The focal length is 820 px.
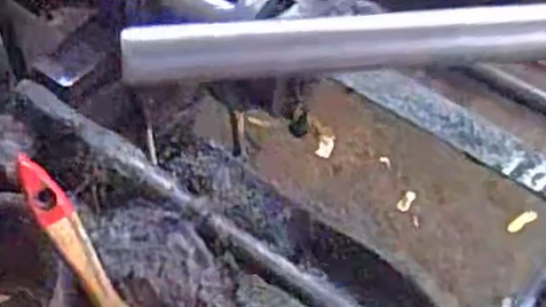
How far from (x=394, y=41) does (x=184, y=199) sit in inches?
9.10

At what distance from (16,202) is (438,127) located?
0.323 m

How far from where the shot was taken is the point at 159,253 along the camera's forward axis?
0.457 meters

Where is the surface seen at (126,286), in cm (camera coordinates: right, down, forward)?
(-8.2, 7.4, 45.0)

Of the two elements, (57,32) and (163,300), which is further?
(57,32)

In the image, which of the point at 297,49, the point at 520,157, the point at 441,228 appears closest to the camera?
the point at 297,49

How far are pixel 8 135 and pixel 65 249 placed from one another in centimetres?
11.8

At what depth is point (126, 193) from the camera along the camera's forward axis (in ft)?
1.583

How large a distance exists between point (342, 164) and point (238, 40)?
3.586ft

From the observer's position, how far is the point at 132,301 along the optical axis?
1.480 ft

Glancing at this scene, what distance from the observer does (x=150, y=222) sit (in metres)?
0.475

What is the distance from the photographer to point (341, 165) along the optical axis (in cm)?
134.6

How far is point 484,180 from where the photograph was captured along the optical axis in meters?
1.320

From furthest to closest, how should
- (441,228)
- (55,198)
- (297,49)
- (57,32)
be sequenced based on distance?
(441,228) > (57,32) > (55,198) > (297,49)

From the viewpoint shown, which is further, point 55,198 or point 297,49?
point 55,198

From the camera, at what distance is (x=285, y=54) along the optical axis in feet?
0.880

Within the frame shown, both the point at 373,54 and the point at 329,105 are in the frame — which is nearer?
the point at 373,54

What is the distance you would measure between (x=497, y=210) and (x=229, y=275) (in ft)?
3.076

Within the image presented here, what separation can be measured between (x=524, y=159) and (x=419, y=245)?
71.4 centimetres

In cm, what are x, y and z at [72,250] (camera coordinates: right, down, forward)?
(-10.6, 5.1, 42.7)

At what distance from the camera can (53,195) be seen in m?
0.426

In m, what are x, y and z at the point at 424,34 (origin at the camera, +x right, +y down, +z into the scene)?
(0.049, -0.039, 0.275)

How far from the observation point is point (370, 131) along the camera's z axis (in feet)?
4.411
